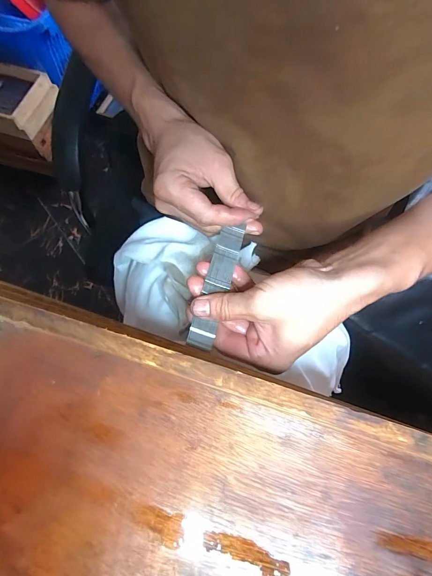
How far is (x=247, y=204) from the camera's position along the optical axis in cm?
31.1

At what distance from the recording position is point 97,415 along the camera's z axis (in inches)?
8.16

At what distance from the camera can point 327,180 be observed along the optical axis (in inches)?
12.01

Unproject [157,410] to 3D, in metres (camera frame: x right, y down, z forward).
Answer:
(-0.038, 0.079, 0.209)

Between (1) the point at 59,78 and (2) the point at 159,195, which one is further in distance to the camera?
(1) the point at 59,78

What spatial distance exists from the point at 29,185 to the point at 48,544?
129.3 centimetres

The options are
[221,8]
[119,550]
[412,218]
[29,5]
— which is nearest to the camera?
[119,550]

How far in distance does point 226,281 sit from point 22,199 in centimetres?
119.5

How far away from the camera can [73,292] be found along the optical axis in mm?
1065

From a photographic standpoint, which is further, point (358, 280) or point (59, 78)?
point (59, 78)

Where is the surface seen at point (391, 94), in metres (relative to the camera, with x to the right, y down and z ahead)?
(0.122, -0.134, 0.225)

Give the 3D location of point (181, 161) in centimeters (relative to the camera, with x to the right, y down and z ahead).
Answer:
(-3.1, -11.3, 29.0)

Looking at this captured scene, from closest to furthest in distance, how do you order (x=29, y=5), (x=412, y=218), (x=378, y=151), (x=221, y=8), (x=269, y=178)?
1. (x=221, y=8)
2. (x=378, y=151)
3. (x=412, y=218)
4. (x=269, y=178)
5. (x=29, y=5)

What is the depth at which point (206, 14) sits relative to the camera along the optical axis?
0.22m

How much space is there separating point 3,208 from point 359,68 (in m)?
1.30

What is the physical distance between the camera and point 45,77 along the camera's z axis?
1.03 m

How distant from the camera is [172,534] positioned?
0.18 m

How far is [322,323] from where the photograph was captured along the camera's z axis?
243 mm

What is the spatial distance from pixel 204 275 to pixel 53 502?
0.19 meters

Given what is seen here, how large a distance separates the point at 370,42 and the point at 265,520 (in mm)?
296

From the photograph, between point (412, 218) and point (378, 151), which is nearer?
point (378, 151)

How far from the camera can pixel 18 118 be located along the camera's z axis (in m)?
0.97

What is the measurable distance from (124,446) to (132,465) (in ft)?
0.04
